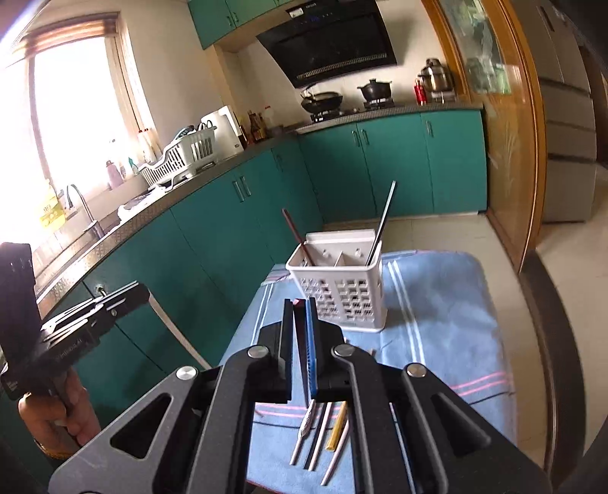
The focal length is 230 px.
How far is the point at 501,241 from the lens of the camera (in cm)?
100.9

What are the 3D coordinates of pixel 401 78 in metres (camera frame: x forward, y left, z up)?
(1.351, -0.789, 1.318)

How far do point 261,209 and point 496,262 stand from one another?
1284 millimetres

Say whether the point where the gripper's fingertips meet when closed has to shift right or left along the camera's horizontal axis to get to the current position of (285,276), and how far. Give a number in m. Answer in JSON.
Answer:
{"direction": "left", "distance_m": 0.041}

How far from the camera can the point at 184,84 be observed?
1.193m

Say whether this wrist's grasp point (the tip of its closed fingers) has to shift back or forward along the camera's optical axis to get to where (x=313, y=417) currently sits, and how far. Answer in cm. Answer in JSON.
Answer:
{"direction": "forward", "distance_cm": 15.6}

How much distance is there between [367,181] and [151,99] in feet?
4.972

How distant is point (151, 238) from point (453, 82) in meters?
2.038

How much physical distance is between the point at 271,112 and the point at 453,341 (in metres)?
1.776

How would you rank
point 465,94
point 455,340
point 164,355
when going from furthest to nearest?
1. point 465,94
2. point 164,355
3. point 455,340

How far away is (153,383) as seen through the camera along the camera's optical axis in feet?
1.745

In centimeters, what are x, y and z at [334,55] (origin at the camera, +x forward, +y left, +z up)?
(131.8, -25.8, 144.8)

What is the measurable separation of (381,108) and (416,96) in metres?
0.458

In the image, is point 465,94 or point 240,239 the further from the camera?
point 465,94

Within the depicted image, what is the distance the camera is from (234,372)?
0.063 meters

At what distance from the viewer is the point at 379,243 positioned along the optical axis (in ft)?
1.115

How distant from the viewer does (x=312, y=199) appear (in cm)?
165.3

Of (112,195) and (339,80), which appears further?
(339,80)

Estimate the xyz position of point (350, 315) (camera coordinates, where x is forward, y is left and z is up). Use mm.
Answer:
(383, -84, -117)

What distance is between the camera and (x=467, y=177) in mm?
1194

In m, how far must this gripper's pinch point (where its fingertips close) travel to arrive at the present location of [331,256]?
0.284

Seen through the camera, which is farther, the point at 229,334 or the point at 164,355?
the point at 229,334

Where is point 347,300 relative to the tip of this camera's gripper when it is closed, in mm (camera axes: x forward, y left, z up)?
(235, -73, -49)

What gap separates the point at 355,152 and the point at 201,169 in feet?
3.182

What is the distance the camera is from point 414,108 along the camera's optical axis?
3.578 ft

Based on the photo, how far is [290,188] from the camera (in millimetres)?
1373

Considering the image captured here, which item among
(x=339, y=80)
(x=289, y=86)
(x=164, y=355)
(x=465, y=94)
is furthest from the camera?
(x=289, y=86)
